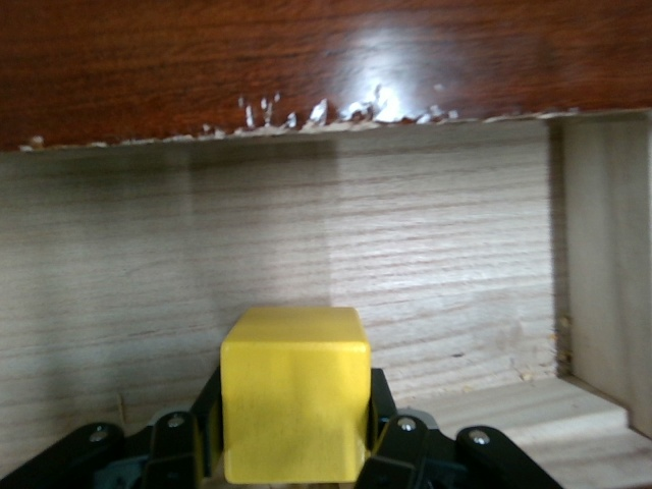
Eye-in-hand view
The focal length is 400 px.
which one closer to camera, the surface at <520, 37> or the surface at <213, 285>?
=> the surface at <520, 37>
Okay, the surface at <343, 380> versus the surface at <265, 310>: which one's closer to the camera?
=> the surface at <343, 380>
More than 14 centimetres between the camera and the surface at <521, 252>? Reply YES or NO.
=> YES
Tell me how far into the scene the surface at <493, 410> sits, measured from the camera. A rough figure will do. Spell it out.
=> nineteen centimetres
